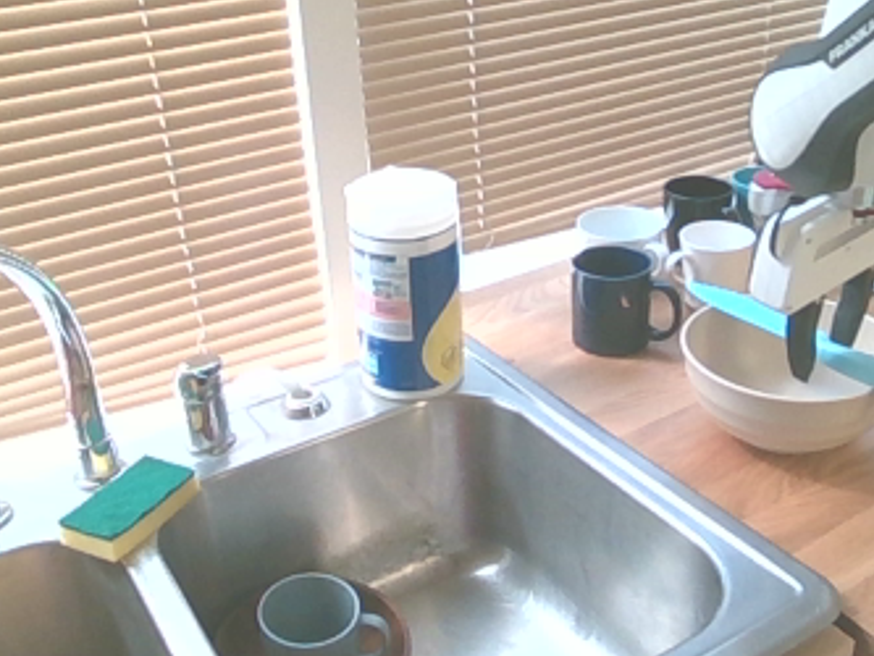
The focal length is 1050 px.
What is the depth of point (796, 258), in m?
0.780
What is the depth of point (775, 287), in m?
0.794
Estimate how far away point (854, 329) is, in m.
0.911
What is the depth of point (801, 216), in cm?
78.8
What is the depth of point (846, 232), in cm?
81.9
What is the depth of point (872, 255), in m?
0.857
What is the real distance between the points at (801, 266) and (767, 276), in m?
0.026
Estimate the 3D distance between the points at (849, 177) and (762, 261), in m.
0.145
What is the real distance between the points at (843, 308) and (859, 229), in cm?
10.7
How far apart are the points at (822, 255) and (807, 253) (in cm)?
2.6
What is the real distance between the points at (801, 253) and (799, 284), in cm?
2.9
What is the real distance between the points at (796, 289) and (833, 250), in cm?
4.7
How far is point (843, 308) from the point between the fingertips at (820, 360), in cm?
5.0
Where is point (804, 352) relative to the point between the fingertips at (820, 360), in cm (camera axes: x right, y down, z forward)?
-3.0, -1.2, -4.8
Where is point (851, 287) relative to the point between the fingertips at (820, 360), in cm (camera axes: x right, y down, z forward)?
2.3, -6.4, -1.2
